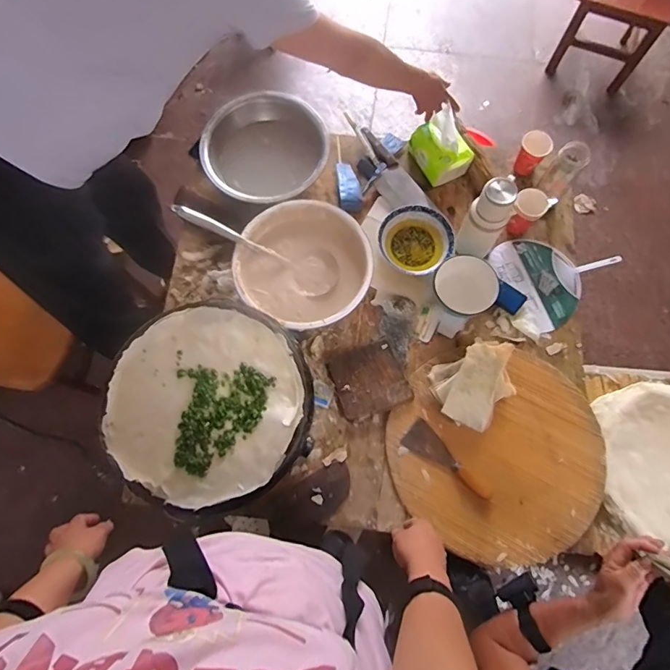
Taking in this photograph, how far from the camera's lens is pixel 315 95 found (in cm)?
194.2

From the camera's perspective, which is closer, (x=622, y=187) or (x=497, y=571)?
(x=497, y=571)

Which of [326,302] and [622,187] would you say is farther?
[622,187]

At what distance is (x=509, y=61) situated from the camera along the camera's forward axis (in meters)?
1.927

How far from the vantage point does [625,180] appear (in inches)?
69.29

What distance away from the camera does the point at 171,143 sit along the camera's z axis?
1783 millimetres

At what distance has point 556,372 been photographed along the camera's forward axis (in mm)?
997

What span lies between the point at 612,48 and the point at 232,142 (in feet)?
5.855

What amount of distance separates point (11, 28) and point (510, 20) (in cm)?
214.3

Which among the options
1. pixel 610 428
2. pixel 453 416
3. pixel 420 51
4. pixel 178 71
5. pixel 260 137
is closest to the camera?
pixel 178 71

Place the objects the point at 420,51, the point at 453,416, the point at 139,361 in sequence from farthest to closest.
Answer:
the point at 420,51
the point at 453,416
the point at 139,361

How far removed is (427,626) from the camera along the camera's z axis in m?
0.450

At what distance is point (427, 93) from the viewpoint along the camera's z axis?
1.113 meters

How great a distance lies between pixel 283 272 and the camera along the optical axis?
1.016 m

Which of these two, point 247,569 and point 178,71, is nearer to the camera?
point 247,569

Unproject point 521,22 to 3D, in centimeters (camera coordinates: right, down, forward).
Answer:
(83.6, -140.5, 199.4)

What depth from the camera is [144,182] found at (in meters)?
1.216

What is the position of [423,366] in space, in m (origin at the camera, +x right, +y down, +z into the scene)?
(0.200, 0.071, 1.006)

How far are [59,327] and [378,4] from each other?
2.041 m

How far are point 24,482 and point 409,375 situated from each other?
1.293 m

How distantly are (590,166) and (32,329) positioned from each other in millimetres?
2025

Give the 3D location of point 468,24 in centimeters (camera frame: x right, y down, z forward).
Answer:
(62.0, -144.0, 206.2)

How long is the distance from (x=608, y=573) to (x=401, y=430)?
42.8cm
